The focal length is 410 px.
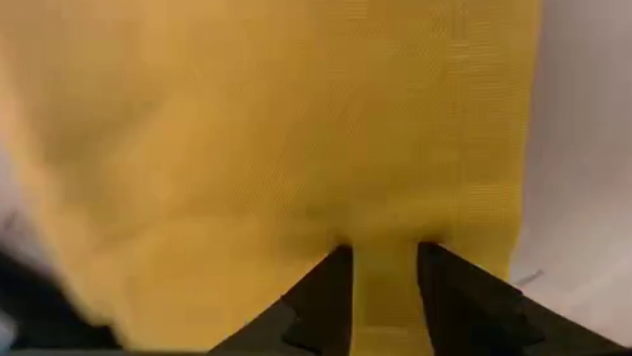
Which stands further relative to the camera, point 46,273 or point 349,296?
point 46,273

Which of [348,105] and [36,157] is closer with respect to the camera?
[348,105]

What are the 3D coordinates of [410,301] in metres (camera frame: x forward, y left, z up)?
(0.116, -0.027, -0.036)

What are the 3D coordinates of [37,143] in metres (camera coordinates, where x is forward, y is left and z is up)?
(0.120, 0.076, 0.009)

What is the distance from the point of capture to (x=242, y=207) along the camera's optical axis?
11.5cm

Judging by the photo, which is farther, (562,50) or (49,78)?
(49,78)

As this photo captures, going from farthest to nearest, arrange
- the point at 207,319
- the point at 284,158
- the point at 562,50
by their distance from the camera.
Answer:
1. the point at 207,319
2. the point at 284,158
3. the point at 562,50

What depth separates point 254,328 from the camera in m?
0.063

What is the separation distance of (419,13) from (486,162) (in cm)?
3.8

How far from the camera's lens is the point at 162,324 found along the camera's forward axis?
139mm

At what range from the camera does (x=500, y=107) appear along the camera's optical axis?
0.303 feet

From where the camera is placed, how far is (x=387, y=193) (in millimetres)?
104

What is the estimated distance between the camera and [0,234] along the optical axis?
14.4cm

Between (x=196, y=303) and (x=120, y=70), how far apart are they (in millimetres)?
71

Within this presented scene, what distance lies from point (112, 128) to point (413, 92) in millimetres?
79

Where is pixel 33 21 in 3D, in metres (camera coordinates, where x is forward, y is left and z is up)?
(0.106, 0.068, 0.038)

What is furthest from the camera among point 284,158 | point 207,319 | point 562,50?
point 207,319

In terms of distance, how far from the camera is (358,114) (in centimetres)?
9.8

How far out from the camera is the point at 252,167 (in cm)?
10.9

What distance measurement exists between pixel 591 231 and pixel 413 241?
4.7 cm

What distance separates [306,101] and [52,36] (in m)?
0.064

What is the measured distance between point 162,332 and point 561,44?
142mm

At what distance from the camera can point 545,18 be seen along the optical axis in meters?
0.084
